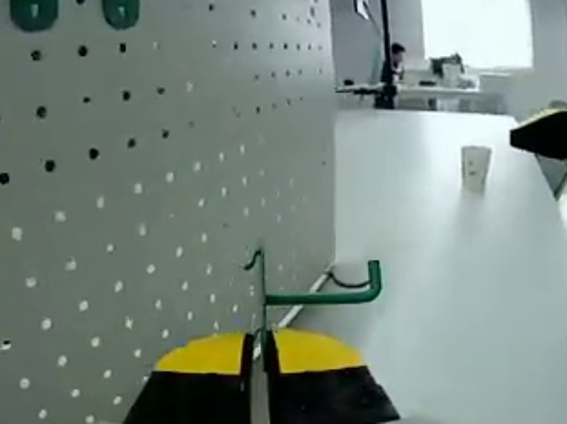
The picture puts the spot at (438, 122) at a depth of sixty inches.
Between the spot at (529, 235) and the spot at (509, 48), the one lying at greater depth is the spot at (509, 48).
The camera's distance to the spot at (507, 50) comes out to one hundred seventy-six inches.
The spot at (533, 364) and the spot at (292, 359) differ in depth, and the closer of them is the spot at (292, 359).
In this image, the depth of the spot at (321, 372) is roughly three inches.
